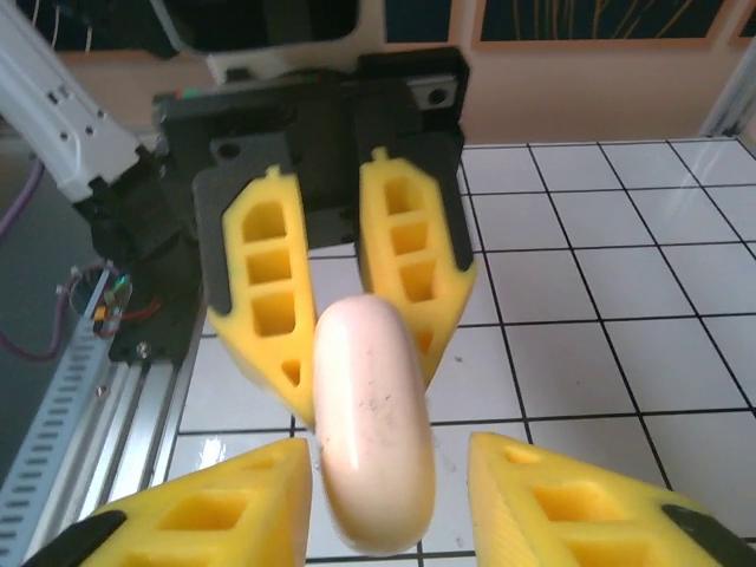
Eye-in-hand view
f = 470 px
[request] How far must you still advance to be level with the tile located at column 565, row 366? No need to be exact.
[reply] 11 inches
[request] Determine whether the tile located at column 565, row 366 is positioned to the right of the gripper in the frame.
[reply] yes
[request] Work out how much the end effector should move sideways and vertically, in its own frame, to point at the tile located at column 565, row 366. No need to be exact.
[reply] right by 7 inches, then down by 7 inches
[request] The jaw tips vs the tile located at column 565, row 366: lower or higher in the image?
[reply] lower
